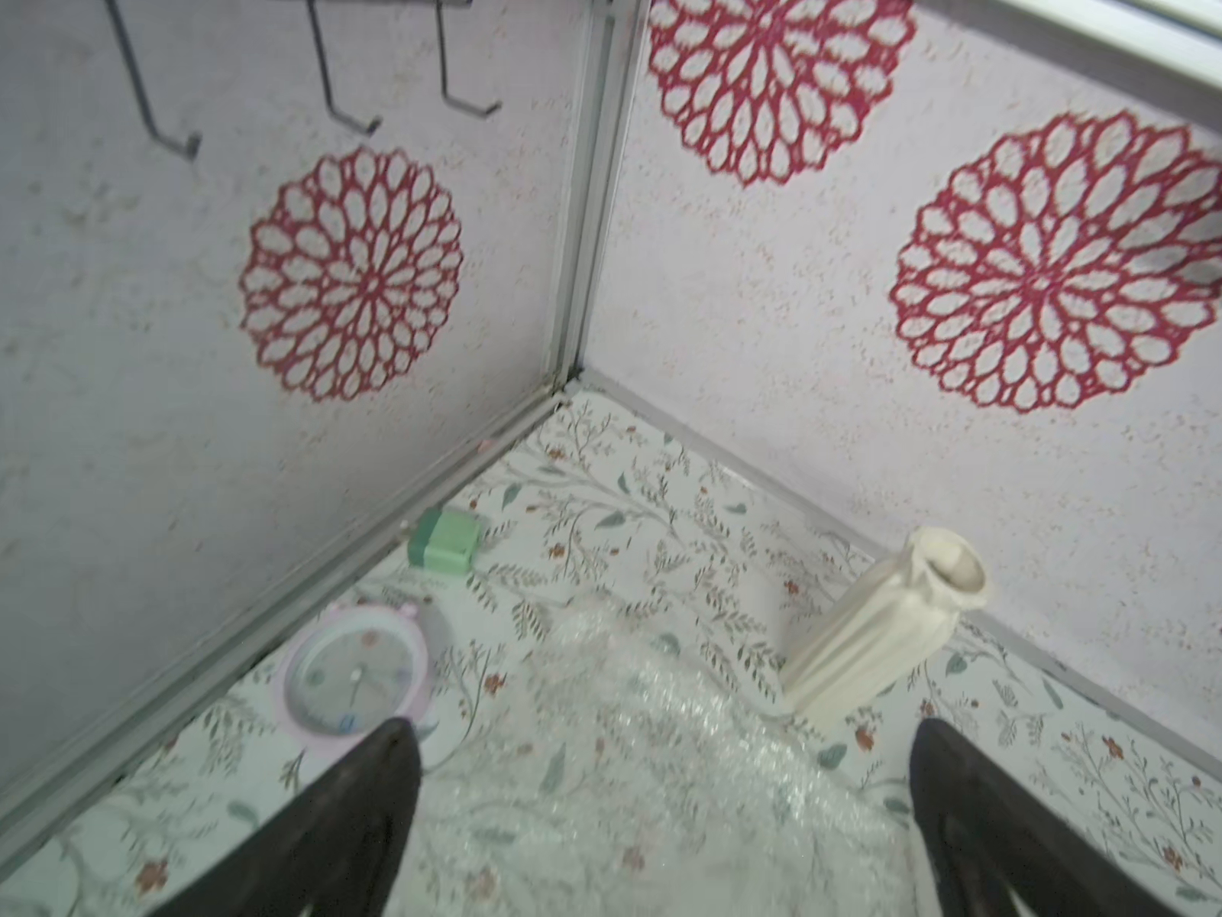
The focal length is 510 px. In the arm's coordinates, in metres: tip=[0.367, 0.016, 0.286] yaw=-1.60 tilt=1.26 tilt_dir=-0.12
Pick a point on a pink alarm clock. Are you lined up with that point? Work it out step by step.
Pink alarm clock: at (351, 679)
Where the gripper would land, going straight down: (536, 910)
Gap right in the image ≈ -0.132 m
Gap up in the image ≈ 0.098 m
Image right, in the arm's axes = (cos(yaw), sin(yaw)) = (cos(-1.60), sin(-1.60)) = (-0.029, -1.000)
Image up, in the arm's axes = (-sin(yaw), cos(yaw)) = (1.000, -0.029)
Move = gap right · image right + gap up · image up = -0.132 · (-0.029, -1.000) + 0.098 · (1.000, -0.029) = (0.102, 0.129) m
Target = tip + move = (0.367, 0.016) + (0.102, 0.129) = (0.469, 0.145) m
Distance to move = √(0.102² + 0.129²) = 0.164 m
Lined up (within 0.02 m)? 0.164 ≥ 0.02, so no
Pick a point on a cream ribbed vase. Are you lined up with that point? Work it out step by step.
Cream ribbed vase: at (891, 622)
Where the gripper would land, going straight down: (536, 910)
Gap right in the image ≈ 0.176 m
Gap up in the image ≈ 0.117 m
Image right, in the arm's axes = (cos(yaw), sin(yaw)) = (cos(-1.60), sin(-1.60)) = (-0.029, -1.000)
Image up, in the arm's axes = (-sin(yaw), cos(yaw)) = (1.000, -0.029)
Move = gap right · image right + gap up · image up = 0.176 · (-0.029, -1.000) + 0.117 · (1.000, -0.029) = (0.112, -0.179) m
Target = tip + move = (0.367, 0.016) + (0.112, -0.179) = (0.479, -0.163) m
Distance to move = √(0.112² + (-0.179)²) = 0.211 m
Lined up (within 0.02 m)? 0.211 ≥ 0.02, so no
